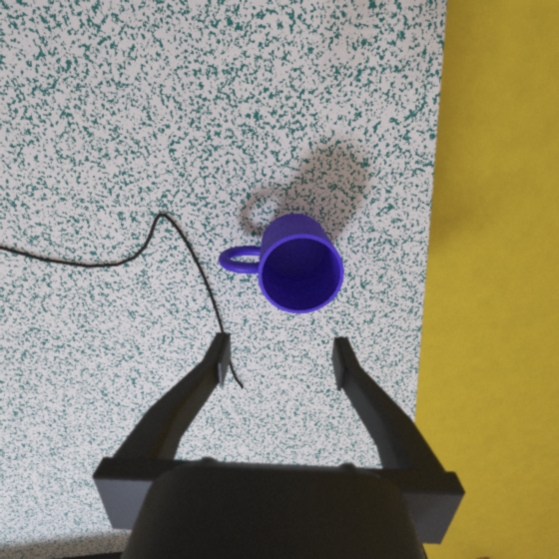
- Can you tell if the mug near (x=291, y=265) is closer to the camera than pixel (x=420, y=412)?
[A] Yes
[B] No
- A
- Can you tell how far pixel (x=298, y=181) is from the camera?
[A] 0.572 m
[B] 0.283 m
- B
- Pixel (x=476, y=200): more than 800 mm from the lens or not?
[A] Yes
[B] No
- A
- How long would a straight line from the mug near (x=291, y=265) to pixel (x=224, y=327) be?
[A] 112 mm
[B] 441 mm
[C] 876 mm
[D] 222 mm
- A
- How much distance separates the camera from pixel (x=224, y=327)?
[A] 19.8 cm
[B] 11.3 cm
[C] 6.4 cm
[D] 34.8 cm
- D
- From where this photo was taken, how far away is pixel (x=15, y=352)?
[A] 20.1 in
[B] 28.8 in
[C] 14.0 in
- C
